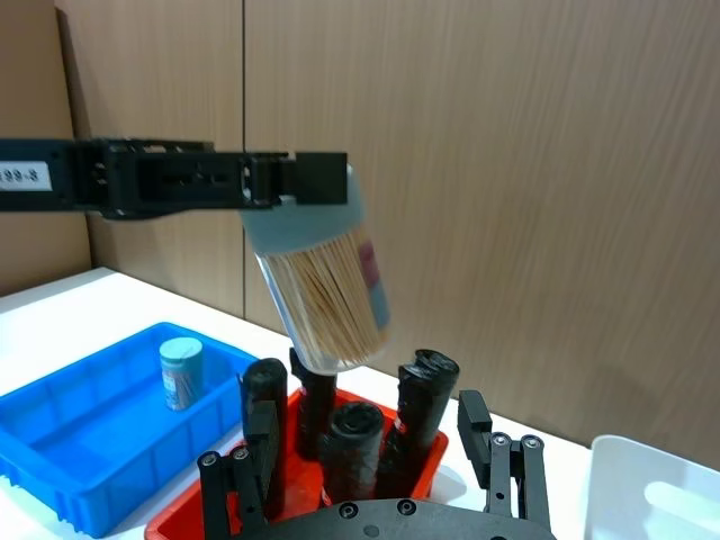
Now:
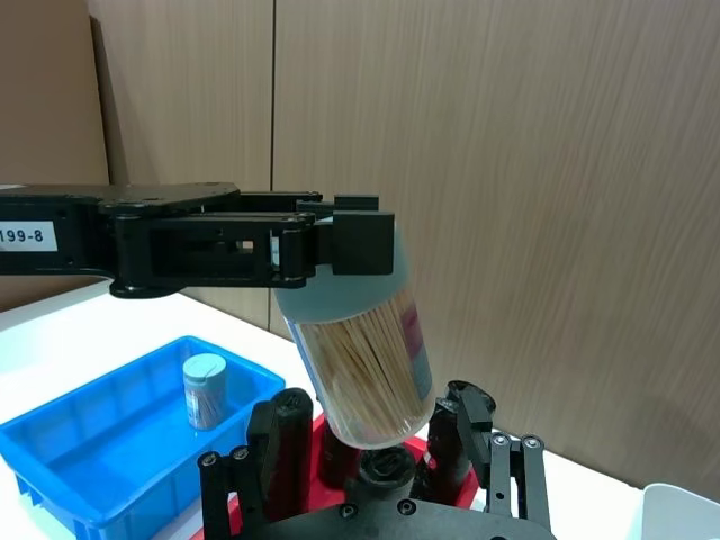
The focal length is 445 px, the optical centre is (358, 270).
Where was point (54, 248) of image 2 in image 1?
[48, 187]
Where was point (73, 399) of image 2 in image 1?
[50, 382]
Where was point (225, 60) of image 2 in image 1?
[196, 50]
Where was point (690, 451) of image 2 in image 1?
[638, 412]
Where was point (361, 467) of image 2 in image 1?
[333, 423]
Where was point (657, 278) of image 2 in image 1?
[606, 252]
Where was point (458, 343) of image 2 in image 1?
[427, 322]
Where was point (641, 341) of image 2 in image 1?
[594, 312]
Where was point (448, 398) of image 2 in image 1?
[415, 364]
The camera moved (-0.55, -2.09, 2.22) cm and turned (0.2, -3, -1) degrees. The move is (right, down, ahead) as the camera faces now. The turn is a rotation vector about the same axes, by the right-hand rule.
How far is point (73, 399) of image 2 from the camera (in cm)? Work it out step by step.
In image 1: (50, 382)
Lens distortion: small
Corrected for the turn = (50, 382) rotated by (-0.2, 3, 1) degrees = (81, 375)
Disparity in y = 375 − 399 = -24 px
Pixels from centre = 375 − 270 = 105 px
Depth = (focal length × move down − pixels from centre × move ahead) / disparity = (445 × (-2.09) − 105 × 2.22) / (-24) = (-930.05 − 233.1) / (-24) = -1163.15 / (-24) = 48.5 cm
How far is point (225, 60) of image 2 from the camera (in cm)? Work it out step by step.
In image 1: (196, 50)
Lens distortion: small
Corrected for the turn = (196, 50) rotated by (-0.2, 3, 1) degrees = (226, 53)
Disparity in y = 53 − 60 = -7 px, too small to triangulate
Estimated depth ≈ 65.5 cm
